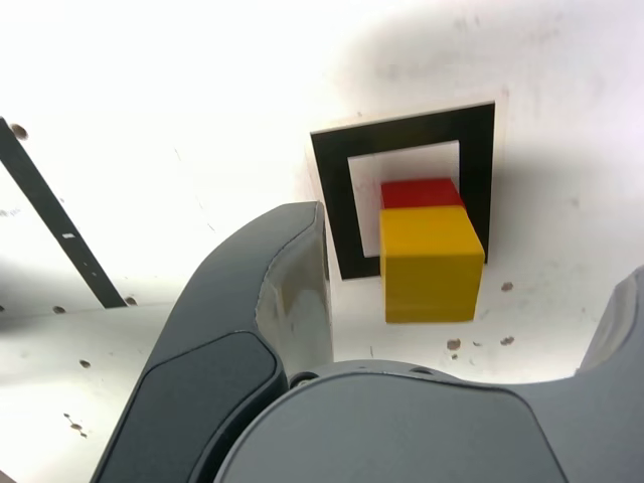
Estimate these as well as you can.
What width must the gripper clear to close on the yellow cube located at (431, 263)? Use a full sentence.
The yellow cube located at (431, 263) measures 4.2 centimetres across.

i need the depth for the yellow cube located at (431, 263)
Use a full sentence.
The yellow cube located at (431, 263) sits 16.6 centimetres from the camera.

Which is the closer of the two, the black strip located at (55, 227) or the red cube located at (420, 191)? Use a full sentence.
Of the two, the black strip located at (55, 227) and the red cube located at (420, 191), the one nearest the camera is the red cube.

